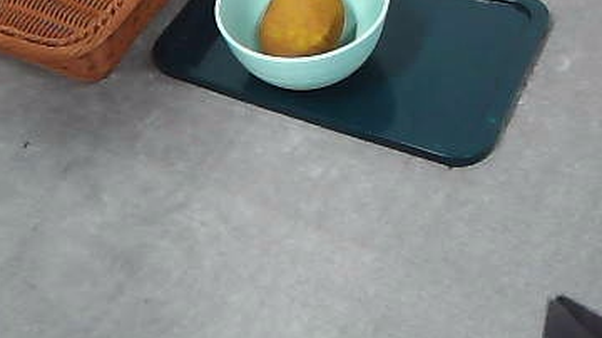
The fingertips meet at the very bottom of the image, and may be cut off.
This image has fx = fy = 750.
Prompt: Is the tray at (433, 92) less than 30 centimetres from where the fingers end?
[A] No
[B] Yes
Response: [A] No

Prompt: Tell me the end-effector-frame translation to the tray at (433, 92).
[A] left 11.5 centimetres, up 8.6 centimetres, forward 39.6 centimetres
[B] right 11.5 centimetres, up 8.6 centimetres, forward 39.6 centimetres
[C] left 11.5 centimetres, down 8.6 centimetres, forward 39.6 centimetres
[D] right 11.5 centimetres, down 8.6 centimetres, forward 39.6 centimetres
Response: [D] right 11.5 centimetres, down 8.6 centimetres, forward 39.6 centimetres

